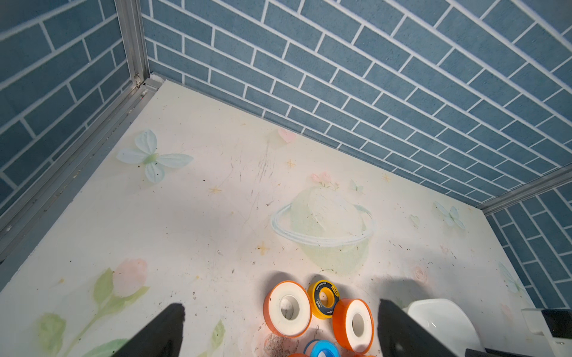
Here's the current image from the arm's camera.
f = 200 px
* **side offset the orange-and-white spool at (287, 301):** 0.5 inches right
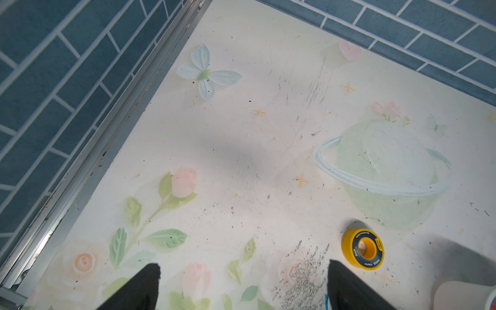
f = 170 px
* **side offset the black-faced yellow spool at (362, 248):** 7.3 inches right
